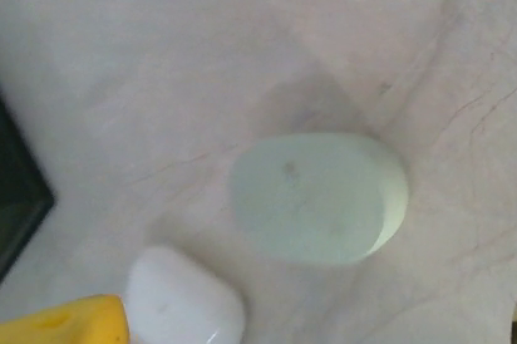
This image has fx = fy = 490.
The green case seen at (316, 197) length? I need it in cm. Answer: 5.9cm
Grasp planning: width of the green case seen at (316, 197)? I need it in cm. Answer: 4.0cm
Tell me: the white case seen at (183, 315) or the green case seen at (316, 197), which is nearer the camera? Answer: The green case
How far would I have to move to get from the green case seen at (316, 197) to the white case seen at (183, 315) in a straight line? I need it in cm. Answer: 8.6cm
